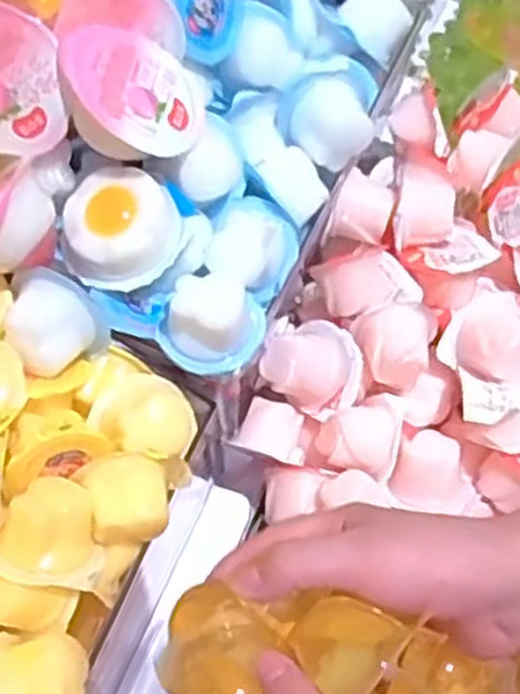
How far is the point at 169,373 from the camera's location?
19.91 inches

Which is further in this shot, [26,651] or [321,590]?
[26,651]

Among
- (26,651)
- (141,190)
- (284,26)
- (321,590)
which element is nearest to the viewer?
(321,590)

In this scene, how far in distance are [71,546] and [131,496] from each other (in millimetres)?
39

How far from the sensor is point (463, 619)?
14.63 inches

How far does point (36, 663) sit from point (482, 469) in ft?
1.024

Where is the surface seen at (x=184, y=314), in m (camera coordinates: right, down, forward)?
(-0.040, -0.016, 0.476)

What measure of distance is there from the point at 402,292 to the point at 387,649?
0.906 ft

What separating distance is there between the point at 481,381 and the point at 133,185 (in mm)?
241

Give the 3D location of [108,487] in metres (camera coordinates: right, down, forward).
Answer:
(-0.077, 0.072, 0.450)

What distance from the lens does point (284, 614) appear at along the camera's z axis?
0.381 meters

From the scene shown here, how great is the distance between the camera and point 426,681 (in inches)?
15.82

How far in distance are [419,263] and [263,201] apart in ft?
0.424

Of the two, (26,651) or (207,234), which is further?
(207,234)

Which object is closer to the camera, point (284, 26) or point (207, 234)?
point (207, 234)

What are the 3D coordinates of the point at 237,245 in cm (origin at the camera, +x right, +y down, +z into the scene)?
(-1.2, -5.6, 50.1)

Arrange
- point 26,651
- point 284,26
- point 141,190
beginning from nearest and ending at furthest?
point 26,651 < point 141,190 < point 284,26

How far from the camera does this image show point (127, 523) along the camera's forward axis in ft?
1.477

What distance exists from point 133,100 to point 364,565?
0.861 feet

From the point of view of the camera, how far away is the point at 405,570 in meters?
0.370

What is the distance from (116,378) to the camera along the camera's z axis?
0.494m

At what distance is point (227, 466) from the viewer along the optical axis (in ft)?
2.045

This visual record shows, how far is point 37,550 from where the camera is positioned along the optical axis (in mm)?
430
